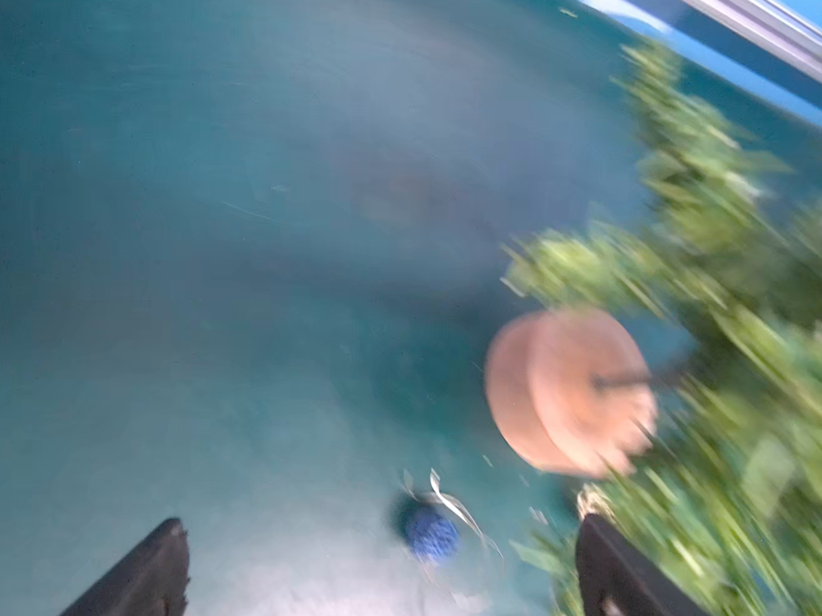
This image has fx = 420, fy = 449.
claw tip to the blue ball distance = 175 millimeters.
